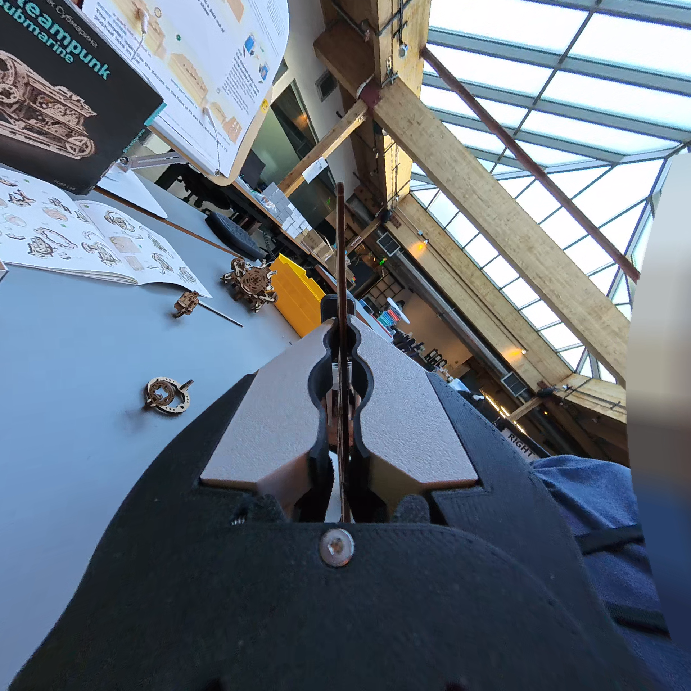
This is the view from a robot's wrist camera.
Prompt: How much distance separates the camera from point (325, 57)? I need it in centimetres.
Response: around 449.6 cm

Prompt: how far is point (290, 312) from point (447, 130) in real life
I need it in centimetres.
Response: around 498.3 cm

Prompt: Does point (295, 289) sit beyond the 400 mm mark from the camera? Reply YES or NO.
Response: YES

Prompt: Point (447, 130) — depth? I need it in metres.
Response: around 4.297 m

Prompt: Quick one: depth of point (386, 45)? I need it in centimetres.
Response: around 380.2 cm

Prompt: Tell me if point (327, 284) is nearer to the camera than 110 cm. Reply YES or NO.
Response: NO

